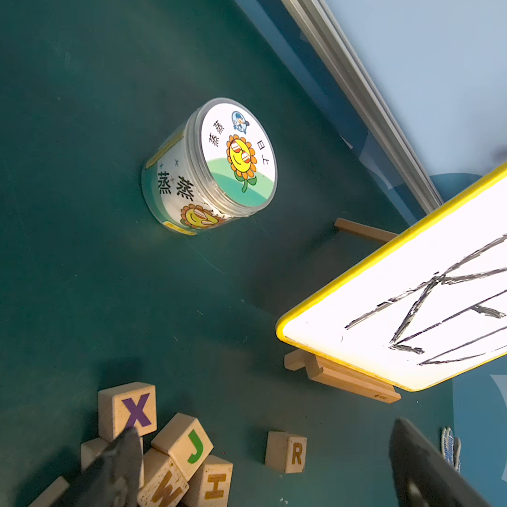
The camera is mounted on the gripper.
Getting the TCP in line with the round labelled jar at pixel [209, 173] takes 37 mm left and 37 mm up.
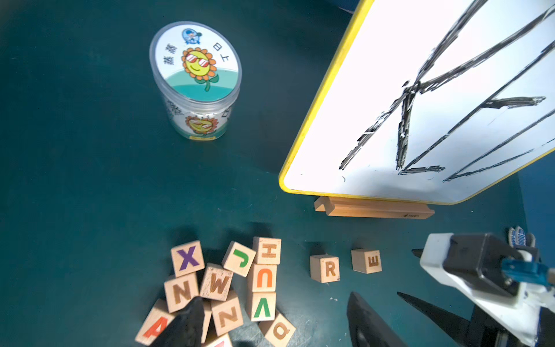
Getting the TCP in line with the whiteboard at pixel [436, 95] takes 134 mm right and 80 mm up.
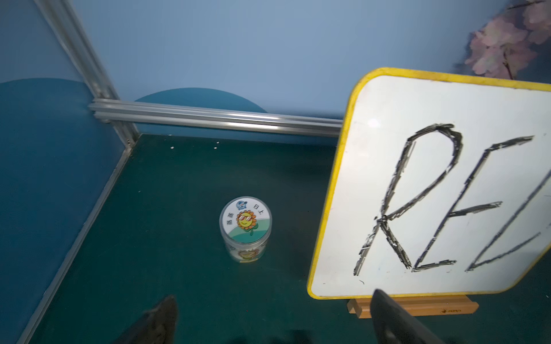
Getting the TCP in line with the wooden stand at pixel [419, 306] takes 220 mm right and 187 mm down.
